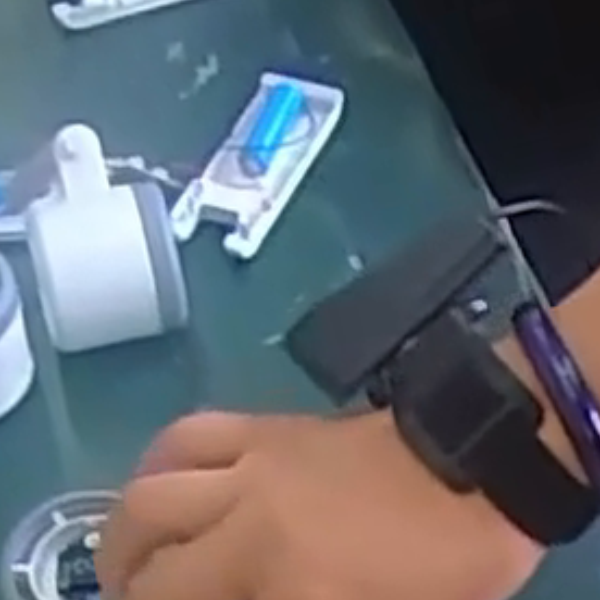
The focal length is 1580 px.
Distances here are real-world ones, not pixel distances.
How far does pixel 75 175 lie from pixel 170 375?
0.285ft

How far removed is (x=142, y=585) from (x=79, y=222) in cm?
18.9

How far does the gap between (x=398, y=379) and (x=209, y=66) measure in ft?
1.010

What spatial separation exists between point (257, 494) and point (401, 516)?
0.145 ft

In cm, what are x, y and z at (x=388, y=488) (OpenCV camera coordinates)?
(2.5, 5.3, 44.6)

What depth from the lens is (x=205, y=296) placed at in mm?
631

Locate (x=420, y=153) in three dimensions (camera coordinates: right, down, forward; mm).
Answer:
(54, -65, 716)

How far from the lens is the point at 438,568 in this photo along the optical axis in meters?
0.439

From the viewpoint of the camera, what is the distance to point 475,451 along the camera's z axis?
0.437 metres

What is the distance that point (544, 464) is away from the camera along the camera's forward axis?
436 millimetres

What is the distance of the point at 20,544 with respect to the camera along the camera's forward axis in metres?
0.510

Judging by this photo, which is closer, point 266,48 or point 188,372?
point 188,372

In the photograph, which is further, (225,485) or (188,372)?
(188,372)

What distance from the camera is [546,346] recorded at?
0.451 metres

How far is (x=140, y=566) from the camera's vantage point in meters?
0.469

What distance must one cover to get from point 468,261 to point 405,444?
2.35 inches

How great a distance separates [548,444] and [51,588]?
6.71 inches

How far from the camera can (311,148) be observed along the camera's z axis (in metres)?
0.693

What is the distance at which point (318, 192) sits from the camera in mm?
683

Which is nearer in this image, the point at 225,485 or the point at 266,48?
the point at 225,485

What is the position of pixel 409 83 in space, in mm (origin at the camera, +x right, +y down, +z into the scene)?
(50, -98, 732)

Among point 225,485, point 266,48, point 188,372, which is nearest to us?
point 225,485

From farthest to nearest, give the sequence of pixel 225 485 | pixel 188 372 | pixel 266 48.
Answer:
pixel 266 48
pixel 188 372
pixel 225 485
